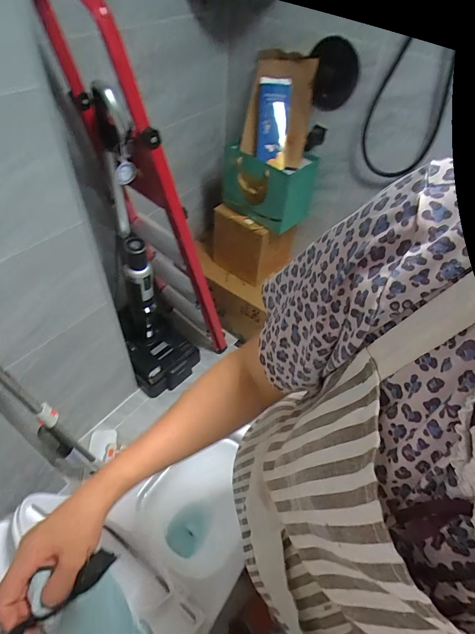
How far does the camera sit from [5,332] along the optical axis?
0.90 metres

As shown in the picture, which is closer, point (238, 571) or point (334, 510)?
point (334, 510)

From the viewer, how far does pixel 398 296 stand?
0.697ft

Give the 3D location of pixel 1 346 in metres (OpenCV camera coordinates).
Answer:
(-0.605, 0.075, 0.907)

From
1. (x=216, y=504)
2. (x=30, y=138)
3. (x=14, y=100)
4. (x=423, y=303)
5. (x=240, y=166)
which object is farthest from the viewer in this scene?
(x=240, y=166)

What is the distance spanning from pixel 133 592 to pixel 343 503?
0.73m

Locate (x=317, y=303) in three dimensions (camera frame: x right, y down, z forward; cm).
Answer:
(6.4, -1.1, 28.4)

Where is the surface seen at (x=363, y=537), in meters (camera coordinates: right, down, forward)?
(0.074, 0.129, 0.207)

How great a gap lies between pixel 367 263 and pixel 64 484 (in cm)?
145.0

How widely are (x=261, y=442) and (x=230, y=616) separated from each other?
72.8cm

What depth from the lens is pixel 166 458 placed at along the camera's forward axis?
39.5 cm

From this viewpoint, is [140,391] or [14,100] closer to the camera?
[14,100]

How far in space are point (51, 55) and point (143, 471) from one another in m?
0.89

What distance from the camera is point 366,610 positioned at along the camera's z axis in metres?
0.24

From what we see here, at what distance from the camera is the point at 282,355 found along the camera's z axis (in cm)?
34.0

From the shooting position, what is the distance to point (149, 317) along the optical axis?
70.89 inches

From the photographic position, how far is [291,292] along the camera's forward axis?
0.33 m

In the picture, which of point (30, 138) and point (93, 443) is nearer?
point (30, 138)

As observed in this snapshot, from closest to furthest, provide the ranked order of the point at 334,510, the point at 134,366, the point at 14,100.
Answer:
the point at 334,510 < the point at 14,100 < the point at 134,366

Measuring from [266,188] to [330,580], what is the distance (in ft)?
4.04

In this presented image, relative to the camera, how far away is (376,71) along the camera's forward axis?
3.573 feet

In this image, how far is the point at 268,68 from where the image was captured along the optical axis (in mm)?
1143

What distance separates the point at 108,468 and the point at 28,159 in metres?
0.68
